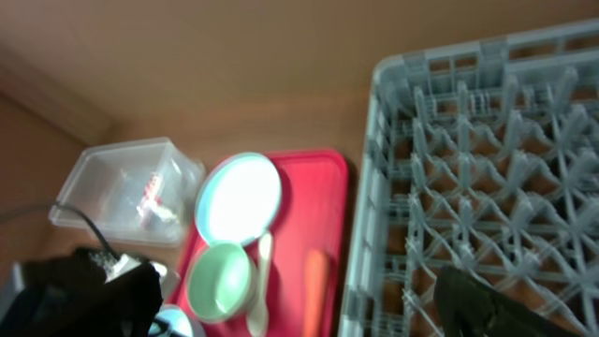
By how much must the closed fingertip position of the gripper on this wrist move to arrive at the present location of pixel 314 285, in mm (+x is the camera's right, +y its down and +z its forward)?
(25, 123, 312)

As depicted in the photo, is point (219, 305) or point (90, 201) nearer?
point (219, 305)

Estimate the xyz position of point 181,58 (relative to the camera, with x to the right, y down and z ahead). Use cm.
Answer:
(-23.5, -22.3, 61.7)

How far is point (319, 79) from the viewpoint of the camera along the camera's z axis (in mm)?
577

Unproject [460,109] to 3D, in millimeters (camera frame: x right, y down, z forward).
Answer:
(225, -80, 413)

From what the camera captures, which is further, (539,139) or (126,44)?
(126,44)

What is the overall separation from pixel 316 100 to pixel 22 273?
50.5 centimetres

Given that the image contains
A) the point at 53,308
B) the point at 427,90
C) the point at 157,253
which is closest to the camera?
the point at 53,308

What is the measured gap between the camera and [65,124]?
2.893ft

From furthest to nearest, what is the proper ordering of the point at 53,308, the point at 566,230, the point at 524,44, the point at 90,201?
the point at 90,201, the point at 524,44, the point at 566,230, the point at 53,308

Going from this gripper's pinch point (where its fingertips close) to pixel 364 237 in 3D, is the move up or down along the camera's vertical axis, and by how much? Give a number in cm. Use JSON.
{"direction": "down", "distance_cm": 4.5}

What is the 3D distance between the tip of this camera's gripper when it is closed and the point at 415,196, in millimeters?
290

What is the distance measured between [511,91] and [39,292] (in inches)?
21.48

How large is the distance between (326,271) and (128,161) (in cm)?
56.0

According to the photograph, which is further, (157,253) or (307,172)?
(157,253)

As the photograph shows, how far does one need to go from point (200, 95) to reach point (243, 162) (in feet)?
0.788

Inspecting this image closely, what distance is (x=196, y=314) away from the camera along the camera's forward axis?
460mm

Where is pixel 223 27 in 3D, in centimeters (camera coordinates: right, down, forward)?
(-12.5, -23.9, 51.6)

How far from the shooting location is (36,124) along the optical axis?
83.1 centimetres

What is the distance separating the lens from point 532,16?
1.242 feet

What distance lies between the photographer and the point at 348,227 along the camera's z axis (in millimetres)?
453

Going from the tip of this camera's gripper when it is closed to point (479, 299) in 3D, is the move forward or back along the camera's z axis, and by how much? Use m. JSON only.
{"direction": "back", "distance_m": 0.022}

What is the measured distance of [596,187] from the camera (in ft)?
1.086

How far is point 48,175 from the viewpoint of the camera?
2.795 feet

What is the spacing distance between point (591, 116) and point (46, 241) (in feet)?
3.816

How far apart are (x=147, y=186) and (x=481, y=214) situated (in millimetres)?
679

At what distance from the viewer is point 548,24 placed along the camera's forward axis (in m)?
0.382
